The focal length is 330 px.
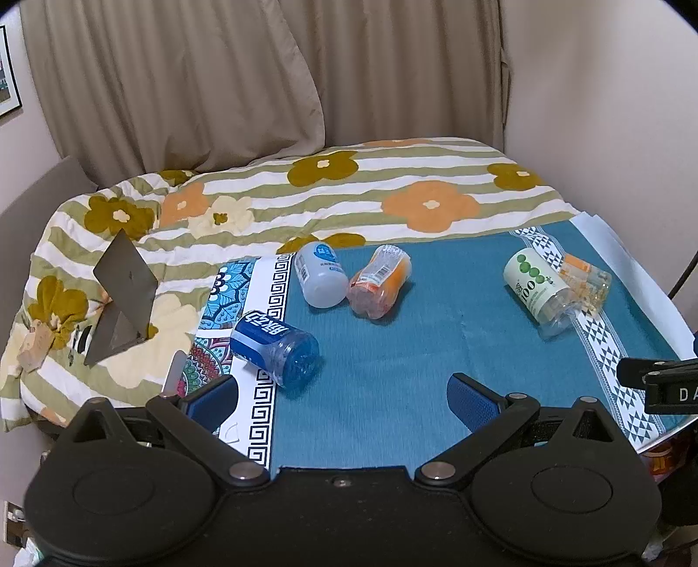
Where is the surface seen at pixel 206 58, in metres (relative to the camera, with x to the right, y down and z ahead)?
(-0.584, -1.049, 1.009)

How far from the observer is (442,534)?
4.3 centimetres

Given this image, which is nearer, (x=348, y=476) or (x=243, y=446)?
(x=348, y=476)

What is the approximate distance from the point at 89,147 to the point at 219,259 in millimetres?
1169

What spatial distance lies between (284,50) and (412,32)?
577 mm

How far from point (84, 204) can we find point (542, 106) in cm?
186.1

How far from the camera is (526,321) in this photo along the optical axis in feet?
1.248

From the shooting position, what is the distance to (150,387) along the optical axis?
62.6 cm

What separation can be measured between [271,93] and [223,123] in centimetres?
27.0

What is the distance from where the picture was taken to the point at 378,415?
1.074 ft

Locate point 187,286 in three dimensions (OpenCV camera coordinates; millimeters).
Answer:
(-426, -45, 824)

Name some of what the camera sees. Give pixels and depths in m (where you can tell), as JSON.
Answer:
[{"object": "teal cloth", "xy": [393, 349], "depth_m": 0.383}, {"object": "green-dotted cup", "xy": [538, 286], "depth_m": 0.348}, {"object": "flowered striped blanket", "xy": [349, 188], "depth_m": 1.035}, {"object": "clear orange cup", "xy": [587, 279]}, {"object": "blue cup", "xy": [274, 349], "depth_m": 0.330}, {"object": "white-blue cup", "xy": [319, 275], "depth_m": 0.404}]

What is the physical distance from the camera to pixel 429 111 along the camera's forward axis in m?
1.339

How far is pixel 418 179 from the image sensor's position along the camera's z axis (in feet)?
3.370

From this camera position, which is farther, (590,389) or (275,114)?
(275,114)

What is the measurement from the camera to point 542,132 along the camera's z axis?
1.026 m

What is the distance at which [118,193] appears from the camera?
1.131 m

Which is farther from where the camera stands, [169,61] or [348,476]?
[169,61]
